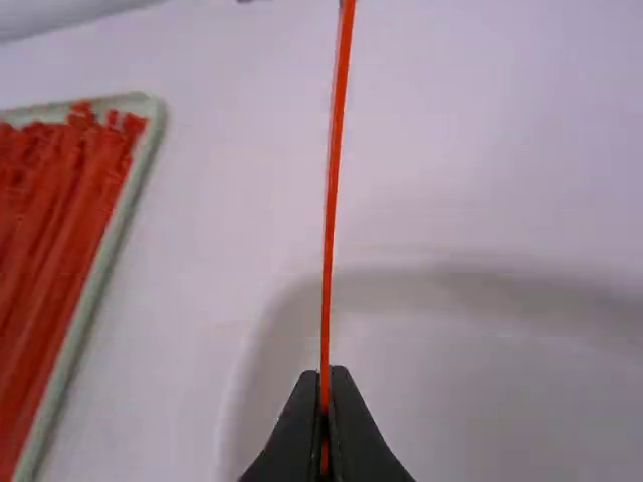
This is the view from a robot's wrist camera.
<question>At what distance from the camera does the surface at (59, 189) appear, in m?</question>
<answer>0.327 m or so.</answer>
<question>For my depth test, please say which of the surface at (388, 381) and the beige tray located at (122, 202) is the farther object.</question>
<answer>The farther one is the beige tray located at (122, 202).</answer>
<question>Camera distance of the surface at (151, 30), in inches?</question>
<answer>About 14.8 in from the camera.</answer>
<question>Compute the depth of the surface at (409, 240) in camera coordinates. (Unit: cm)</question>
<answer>20.7 cm from the camera.</answer>
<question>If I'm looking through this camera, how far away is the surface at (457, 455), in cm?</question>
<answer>Maybe 16.5 cm.</answer>
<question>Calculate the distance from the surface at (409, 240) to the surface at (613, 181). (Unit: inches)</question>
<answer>I get 3.8 in.</answer>
